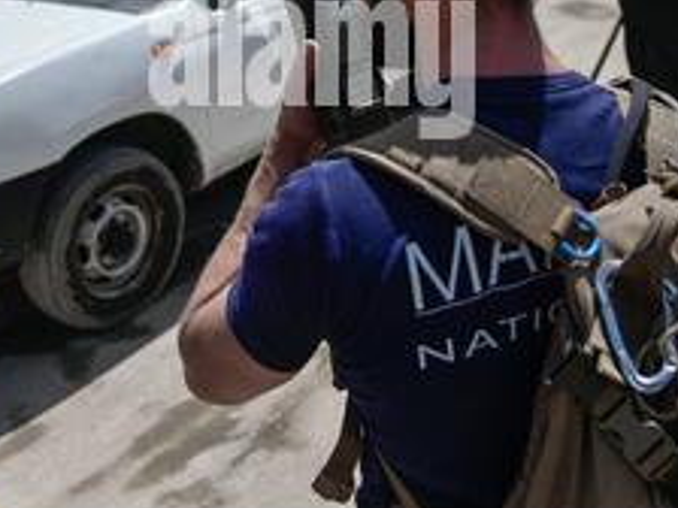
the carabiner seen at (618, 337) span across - 2.3 inches
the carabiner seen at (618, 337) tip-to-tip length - 4.6 inches
